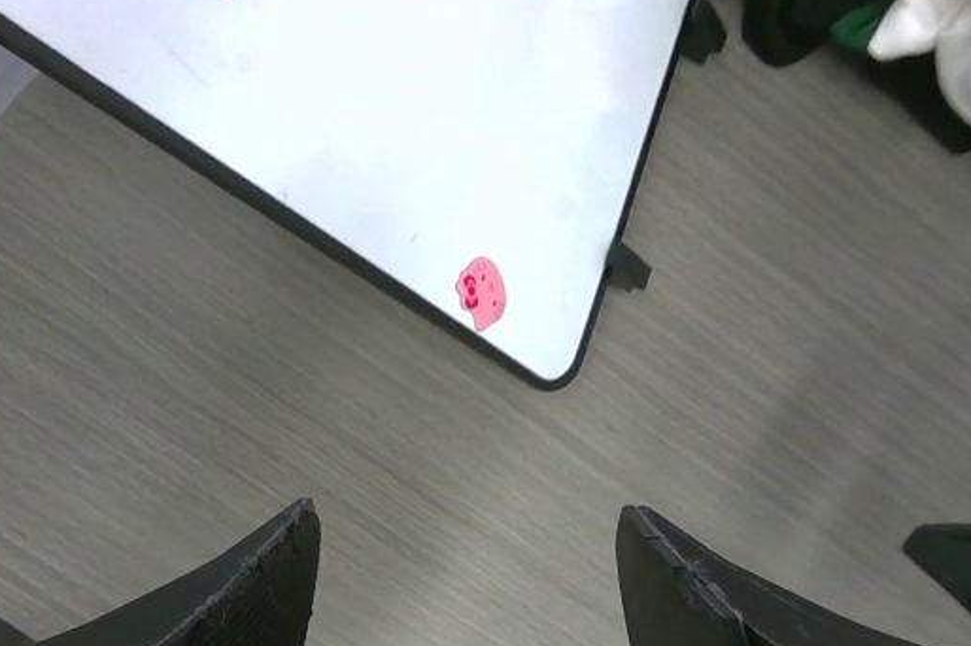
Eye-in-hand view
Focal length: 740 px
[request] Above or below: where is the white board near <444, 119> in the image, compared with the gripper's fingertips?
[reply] above
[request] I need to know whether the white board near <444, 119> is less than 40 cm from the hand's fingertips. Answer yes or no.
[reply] yes
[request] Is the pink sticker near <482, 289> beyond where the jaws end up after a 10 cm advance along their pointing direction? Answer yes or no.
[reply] yes
